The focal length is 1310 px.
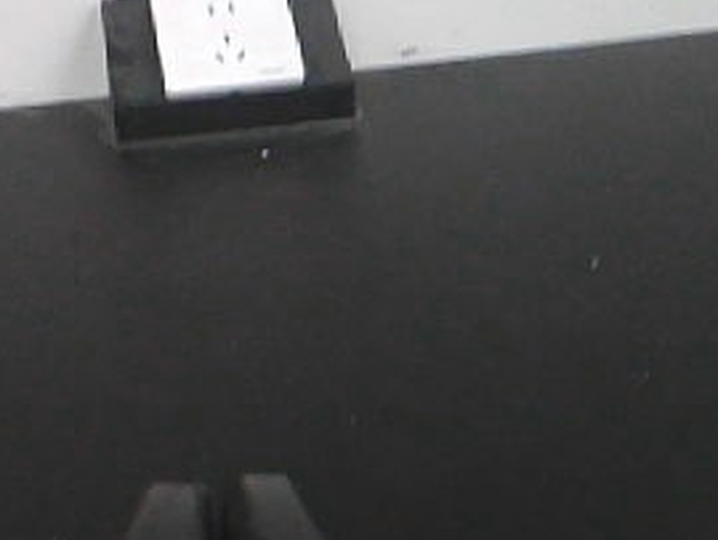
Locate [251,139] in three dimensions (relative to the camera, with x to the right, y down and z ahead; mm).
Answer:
(-63, -77, 770)

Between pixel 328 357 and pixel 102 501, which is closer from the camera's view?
pixel 102 501

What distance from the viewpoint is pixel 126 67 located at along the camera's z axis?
777 mm

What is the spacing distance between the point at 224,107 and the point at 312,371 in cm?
27.5

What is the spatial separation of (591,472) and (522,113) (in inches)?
14.06

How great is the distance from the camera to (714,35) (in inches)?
35.93

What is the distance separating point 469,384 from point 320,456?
0.076 metres

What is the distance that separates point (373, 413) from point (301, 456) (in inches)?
1.50

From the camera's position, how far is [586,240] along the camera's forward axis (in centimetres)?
64.8

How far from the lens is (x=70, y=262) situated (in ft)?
2.088

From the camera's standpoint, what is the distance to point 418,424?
0.510 metres

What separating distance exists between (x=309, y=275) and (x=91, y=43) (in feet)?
0.973

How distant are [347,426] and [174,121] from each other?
1.050 feet

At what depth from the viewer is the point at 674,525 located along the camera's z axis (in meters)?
0.457

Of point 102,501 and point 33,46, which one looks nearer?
point 102,501

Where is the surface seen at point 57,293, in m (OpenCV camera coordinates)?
(-0.142, 0.011, 0.608)

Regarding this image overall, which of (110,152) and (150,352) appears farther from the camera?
(110,152)

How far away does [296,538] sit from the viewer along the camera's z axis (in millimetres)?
109

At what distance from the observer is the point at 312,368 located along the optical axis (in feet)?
1.795

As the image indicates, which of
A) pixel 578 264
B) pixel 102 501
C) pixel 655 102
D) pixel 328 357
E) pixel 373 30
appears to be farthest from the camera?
pixel 373 30

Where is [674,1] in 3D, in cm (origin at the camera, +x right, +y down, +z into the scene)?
(21.0, -18.2, 91.3)

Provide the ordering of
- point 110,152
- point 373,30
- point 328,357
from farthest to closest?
point 373,30 → point 110,152 → point 328,357

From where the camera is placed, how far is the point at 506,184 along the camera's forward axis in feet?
2.322
